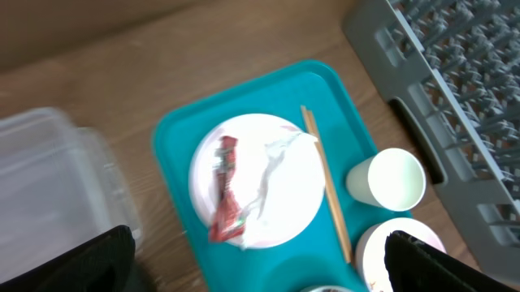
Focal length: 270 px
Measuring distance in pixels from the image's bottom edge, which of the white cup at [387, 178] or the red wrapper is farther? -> The white cup.
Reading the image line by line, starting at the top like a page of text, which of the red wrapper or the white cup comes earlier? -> The white cup.
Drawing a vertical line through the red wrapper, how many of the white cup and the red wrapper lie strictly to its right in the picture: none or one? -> One.
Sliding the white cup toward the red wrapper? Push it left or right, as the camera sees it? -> Left.
